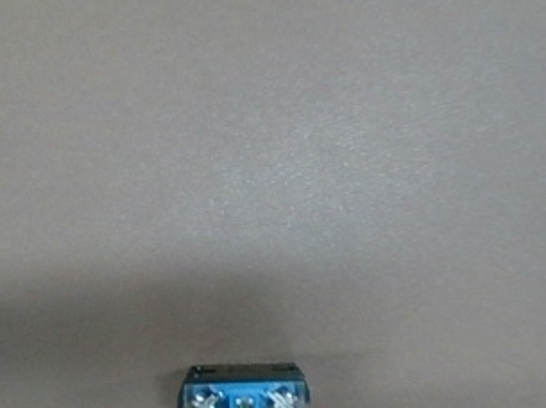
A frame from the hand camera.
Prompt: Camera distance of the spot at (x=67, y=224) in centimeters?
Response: approximately 21.0 centimeters

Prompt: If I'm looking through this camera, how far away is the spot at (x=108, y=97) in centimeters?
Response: approximately 21.3 centimeters

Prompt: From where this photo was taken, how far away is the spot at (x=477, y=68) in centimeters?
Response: approximately 22.2 centimeters

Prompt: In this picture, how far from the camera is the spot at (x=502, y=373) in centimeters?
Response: approximately 21.8 centimeters

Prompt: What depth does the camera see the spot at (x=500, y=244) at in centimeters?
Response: approximately 22.0 centimeters

